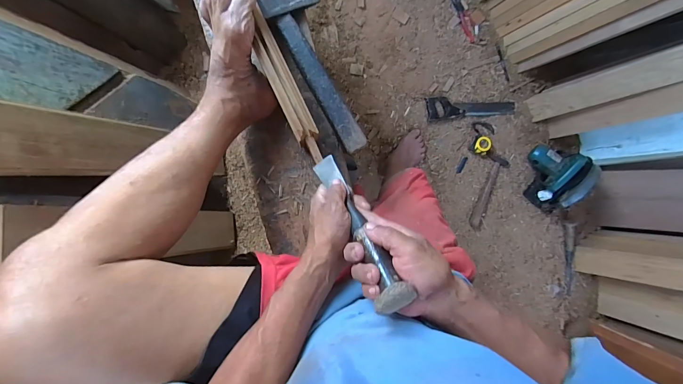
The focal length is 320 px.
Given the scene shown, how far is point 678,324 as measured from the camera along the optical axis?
115.5cm

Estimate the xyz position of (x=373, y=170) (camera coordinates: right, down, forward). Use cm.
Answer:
(12.2, -8.2, 122.6)

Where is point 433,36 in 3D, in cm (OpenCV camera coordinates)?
(34.0, -57.5, 118.3)

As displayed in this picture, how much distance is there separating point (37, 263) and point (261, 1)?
485 mm

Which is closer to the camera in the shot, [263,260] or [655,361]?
[263,260]

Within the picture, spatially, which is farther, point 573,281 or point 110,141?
point 573,281

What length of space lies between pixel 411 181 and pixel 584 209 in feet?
3.508

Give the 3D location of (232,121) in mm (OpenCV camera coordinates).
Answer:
(-170, -111, 501)

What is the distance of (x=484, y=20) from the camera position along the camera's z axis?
3.889 feet

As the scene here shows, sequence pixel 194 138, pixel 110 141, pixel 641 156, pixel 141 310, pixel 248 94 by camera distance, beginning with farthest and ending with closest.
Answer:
pixel 641 156 > pixel 110 141 > pixel 248 94 > pixel 194 138 > pixel 141 310

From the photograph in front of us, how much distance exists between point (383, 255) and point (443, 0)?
117.1 centimetres

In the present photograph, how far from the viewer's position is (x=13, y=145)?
501 millimetres

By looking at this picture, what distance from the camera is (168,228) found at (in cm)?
40.8

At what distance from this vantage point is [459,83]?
120.0 centimetres

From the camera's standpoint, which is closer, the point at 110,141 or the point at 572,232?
the point at 110,141

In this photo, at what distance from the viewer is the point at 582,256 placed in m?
1.325

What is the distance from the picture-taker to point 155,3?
3.134 ft

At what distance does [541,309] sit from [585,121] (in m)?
0.748

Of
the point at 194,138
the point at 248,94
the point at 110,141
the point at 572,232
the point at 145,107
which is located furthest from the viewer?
the point at 572,232

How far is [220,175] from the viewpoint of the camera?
1049mm

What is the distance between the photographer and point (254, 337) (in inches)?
14.38

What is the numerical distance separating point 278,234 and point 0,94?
50.4cm

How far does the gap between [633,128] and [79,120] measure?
61.14 inches
